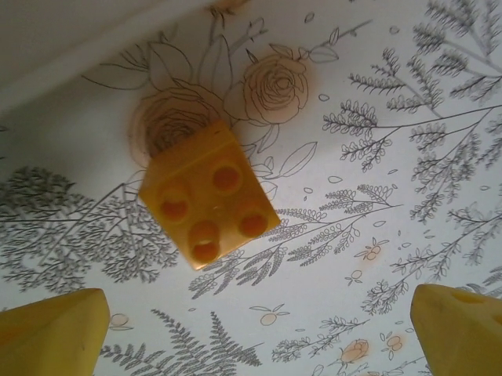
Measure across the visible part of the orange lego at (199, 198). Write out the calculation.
Actual span: about 3.0 cm
Edge pixels: (159, 222), (251, 170)
Span in pixels = sqrt((251 - 159)^2 + (222 - 170)^2) = 106 px
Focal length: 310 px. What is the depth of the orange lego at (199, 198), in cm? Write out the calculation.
Distance from the camera = focal length * actual span / span in pixels = 310 * 3.0 / 106 = 8.8 cm
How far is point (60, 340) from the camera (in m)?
0.073
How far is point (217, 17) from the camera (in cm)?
10.6
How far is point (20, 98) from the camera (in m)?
0.103
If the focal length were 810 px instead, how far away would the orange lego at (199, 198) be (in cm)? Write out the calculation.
Distance from the camera = focal length * actual span / span in pixels = 810 * 3.0 / 106 = 22.9 cm
